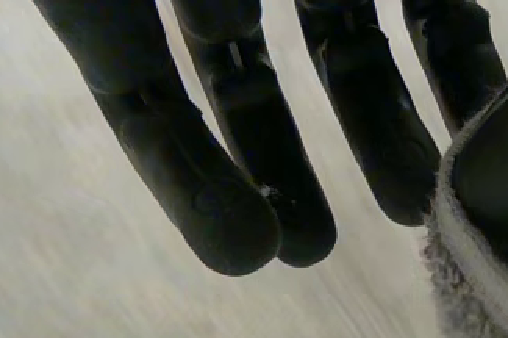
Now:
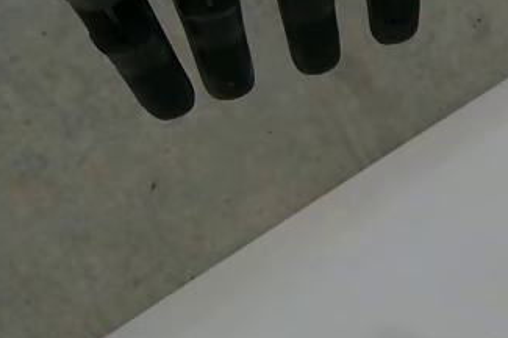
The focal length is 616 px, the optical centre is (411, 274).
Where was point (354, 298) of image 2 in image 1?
out of view
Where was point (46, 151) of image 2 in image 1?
out of view
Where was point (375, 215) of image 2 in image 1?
out of view
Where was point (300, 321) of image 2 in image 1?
out of view
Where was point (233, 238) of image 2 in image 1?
out of view
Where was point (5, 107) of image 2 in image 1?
out of view
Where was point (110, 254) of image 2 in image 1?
out of view
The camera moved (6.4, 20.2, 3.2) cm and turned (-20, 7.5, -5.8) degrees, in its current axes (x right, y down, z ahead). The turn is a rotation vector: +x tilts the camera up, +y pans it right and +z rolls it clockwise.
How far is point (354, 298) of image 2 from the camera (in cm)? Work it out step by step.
Same point in image 1: out of view, so can't triangulate
Depth ~ 39.4 cm
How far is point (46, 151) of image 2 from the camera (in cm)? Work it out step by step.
Same point in image 1: out of view, so can't triangulate
Depth ~ 56.0 cm
